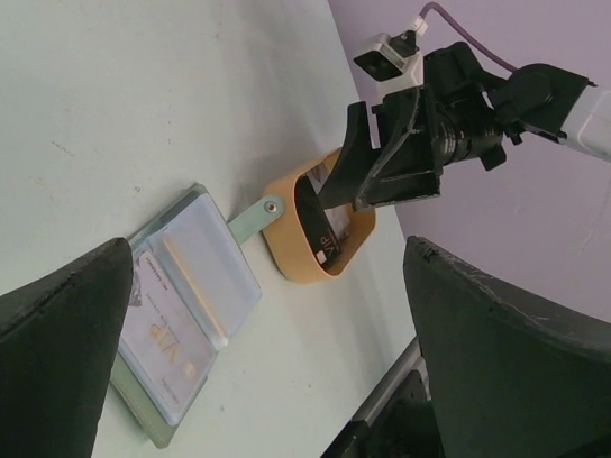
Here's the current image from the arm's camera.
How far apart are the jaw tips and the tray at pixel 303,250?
266 millimetres

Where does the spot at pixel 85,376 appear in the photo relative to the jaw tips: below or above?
below

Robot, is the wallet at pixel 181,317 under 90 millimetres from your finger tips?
nope

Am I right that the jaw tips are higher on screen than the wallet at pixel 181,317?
yep

